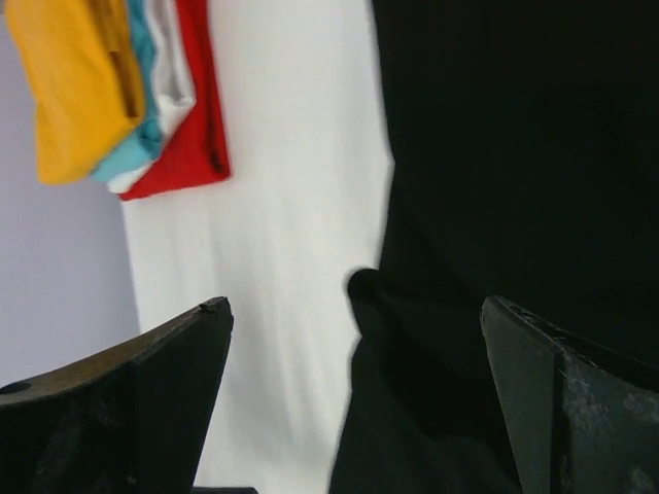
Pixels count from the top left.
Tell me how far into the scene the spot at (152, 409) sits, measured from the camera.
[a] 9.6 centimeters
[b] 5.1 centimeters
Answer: a
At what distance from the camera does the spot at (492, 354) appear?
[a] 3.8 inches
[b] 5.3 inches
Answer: b
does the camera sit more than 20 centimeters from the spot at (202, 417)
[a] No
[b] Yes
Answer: a
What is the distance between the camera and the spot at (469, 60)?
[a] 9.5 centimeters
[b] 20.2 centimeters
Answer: b
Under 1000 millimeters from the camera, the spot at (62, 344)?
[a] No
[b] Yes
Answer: b
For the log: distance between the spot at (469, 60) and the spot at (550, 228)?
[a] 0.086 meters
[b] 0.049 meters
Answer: a
